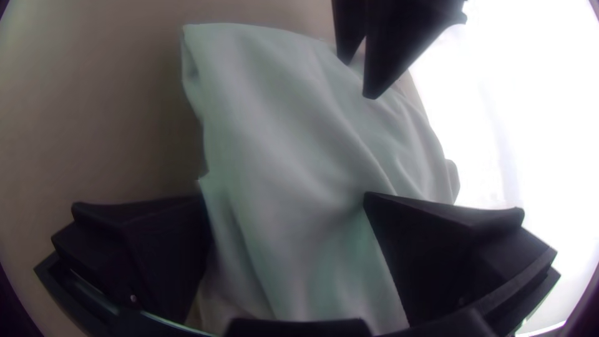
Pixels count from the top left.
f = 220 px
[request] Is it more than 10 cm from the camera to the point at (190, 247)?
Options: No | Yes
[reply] No
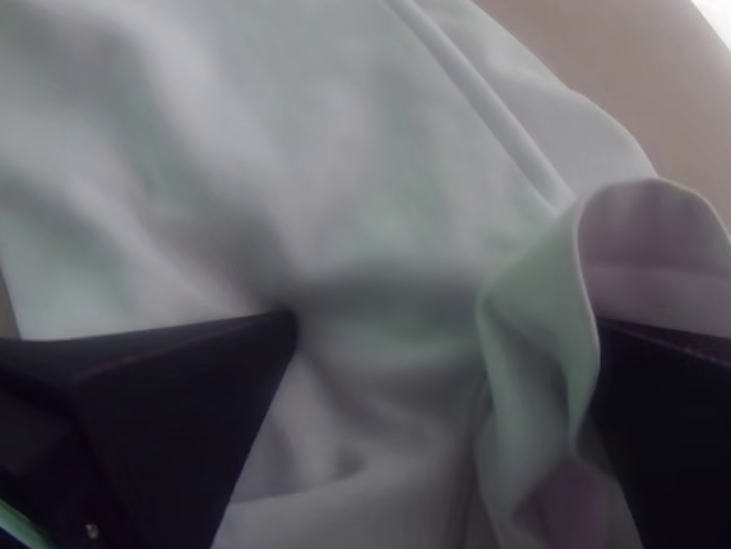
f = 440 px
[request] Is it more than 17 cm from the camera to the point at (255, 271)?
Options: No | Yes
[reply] No
